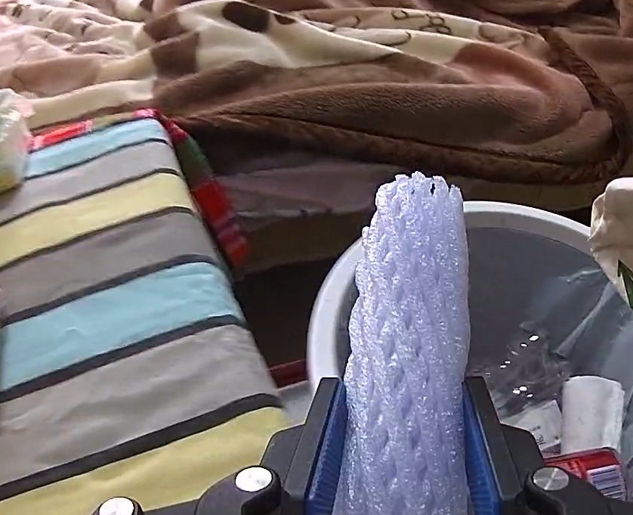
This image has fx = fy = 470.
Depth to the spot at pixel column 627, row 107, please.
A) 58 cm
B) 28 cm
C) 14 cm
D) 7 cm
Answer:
A
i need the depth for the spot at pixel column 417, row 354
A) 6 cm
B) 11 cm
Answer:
B
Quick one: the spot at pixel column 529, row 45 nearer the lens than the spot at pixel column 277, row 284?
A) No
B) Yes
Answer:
A
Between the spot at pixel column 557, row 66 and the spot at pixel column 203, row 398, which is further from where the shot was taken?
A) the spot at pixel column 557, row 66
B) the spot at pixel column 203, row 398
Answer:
A
